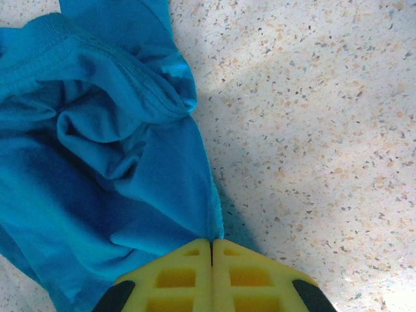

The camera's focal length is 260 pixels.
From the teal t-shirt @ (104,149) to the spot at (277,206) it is 126 mm.
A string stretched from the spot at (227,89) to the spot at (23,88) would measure 141 mm.
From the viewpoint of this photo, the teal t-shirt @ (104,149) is 182 mm away.
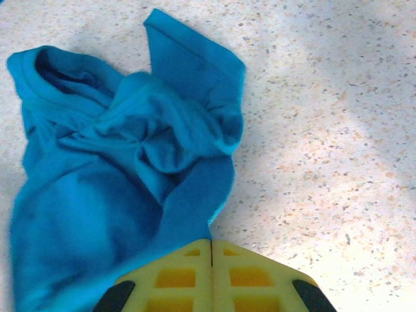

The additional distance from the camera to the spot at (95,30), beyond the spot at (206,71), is 62 mm.
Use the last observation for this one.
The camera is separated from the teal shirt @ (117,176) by 256 mm.
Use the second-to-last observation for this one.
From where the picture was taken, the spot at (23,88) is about 175 mm away.
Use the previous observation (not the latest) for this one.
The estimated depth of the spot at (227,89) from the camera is 169 mm.
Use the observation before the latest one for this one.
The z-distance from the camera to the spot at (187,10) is 178 mm.
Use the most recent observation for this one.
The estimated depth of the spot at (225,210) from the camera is 229 mm.
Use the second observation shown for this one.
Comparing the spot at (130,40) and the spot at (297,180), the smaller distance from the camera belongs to the spot at (297,180).
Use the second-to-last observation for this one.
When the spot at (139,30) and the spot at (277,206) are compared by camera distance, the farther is the spot at (139,30).
